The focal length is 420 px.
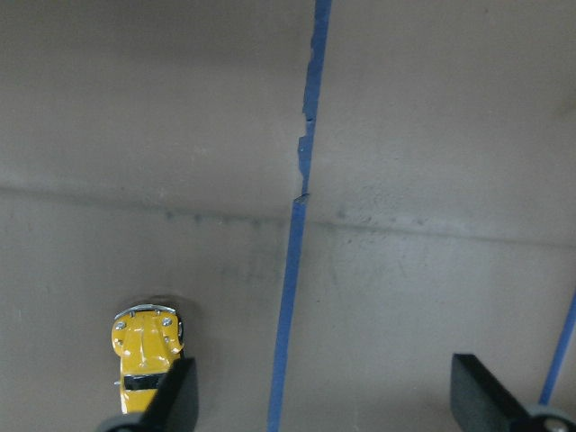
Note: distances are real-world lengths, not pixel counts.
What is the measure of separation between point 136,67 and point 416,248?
235 mm

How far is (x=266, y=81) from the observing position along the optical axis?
0.276 meters

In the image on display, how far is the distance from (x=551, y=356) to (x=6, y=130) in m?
0.458

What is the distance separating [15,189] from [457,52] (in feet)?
1.029

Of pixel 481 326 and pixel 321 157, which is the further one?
pixel 481 326

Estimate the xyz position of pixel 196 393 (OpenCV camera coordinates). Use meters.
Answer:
(-0.034, 0.064, 0.147)

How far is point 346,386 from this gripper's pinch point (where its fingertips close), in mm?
211

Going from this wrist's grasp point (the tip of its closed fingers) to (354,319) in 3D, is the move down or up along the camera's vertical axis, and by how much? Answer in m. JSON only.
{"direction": "down", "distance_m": 0.025}

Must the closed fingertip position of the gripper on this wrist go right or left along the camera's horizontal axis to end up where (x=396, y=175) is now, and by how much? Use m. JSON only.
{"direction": "right", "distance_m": 0.064}

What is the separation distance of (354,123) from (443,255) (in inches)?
4.93

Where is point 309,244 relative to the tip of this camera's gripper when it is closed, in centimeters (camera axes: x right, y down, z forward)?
(0.1, -3.7, 15.1)

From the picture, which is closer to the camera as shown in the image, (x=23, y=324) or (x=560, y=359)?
(x=23, y=324)

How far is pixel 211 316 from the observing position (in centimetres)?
32.0

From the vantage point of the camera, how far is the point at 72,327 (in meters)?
0.312

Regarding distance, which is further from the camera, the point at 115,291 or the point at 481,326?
the point at 481,326

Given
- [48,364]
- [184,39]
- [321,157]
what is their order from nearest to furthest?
1. [184,39]
2. [321,157]
3. [48,364]

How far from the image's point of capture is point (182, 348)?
31.7 cm

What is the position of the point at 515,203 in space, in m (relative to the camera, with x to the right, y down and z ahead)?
(0.169, -0.007, 0.317)

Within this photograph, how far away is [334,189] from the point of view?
0.985ft

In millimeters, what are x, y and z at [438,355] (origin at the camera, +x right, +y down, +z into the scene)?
(122, 120, 349)

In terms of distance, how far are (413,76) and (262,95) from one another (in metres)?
0.104

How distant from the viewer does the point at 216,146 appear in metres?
0.284

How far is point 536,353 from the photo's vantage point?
0.357 metres

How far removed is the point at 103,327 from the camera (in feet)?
1.032

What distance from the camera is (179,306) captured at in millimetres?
315

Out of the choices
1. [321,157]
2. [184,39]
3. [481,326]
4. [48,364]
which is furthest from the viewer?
[481,326]

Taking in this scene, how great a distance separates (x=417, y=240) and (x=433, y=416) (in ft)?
0.552
